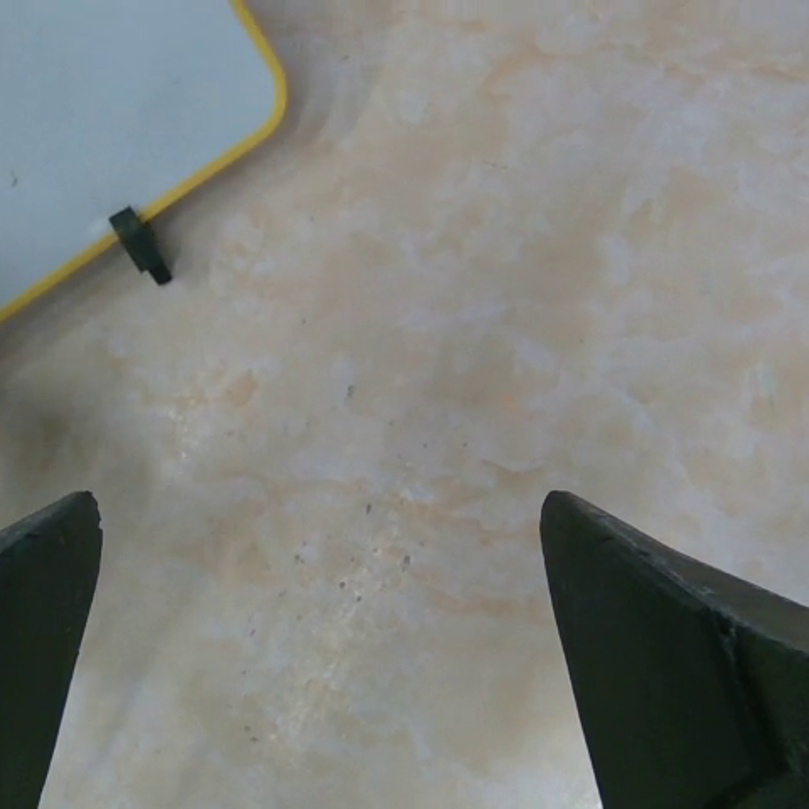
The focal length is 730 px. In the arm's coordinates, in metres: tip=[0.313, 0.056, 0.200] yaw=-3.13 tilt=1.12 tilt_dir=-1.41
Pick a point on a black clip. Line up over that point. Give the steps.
Black clip: pixel (133, 231)
Where the gripper would land: (446, 549)
Offset right in the picture ≈ -0.141 m
Offset up in the picture ≈ 0.151 m
Picture right, in the arm's axes = (cos(yaw), sin(yaw)) = (cos(-3.13), sin(-3.13)) = (-1.000, -0.012)
Picture up, in the arm's axes = (-sin(yaw), cos(yaw)) = (0.012, -1.000)
Move = offset right * picture right + offset up * picture up = -0.141 * (-1.000, -0.012) + 0.151 * (0.012, -1.000) = (0.143, -0.149) m
Goal = tip + move = (0.313, 0.056) + (0.143, -0.149) = (0.456, -0.093) m
Length of the move = sqrt(0.143^2 + (-0.149)^2) = 0.207 m
Lined up before moving (within 0.02 m)? 0.207 >= 0.02, so no
